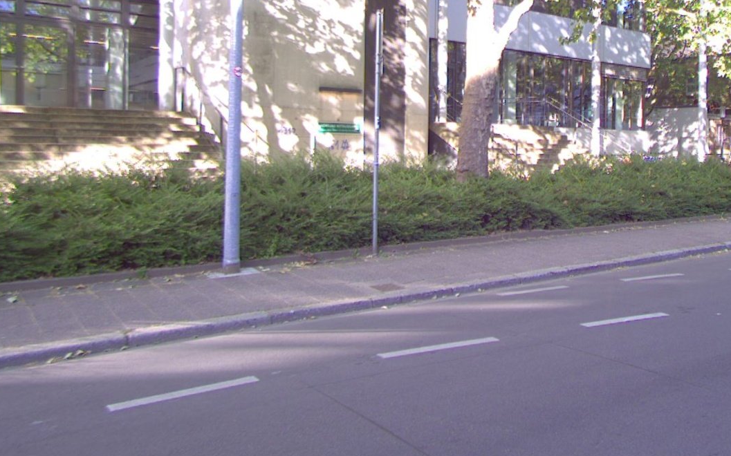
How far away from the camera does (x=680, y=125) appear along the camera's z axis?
134ft

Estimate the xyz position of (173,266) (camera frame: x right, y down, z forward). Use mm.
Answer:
(-2131, 394, 8274)

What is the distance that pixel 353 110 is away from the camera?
724 inches

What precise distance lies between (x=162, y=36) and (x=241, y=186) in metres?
8.68

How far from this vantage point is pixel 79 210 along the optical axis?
8368 millimetres

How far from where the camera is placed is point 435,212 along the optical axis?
1034cm

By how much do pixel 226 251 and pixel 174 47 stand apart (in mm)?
11229

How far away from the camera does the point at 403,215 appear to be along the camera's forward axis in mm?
10068

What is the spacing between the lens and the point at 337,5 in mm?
17827

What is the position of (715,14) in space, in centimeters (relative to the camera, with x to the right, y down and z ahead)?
(868, -506, 1565)

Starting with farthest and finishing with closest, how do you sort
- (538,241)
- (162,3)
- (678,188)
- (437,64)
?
(437,64)
(162,3)
(678,188)
(538,241)

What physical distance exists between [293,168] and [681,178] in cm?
867

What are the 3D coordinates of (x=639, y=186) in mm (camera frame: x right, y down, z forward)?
(5736, -809, 13796)

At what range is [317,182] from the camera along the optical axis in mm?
10276

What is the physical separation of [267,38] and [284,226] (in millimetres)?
8968

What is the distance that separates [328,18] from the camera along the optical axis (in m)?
17.7

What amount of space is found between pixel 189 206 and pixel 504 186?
498cm

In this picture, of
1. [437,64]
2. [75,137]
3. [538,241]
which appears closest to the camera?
[538,241]

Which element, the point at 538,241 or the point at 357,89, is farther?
the point at 357,89

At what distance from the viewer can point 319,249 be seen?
9.22m

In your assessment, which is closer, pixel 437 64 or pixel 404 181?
pixel 404 181

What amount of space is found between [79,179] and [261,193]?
7.45 feet

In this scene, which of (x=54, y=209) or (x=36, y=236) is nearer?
(x=36, y=236)
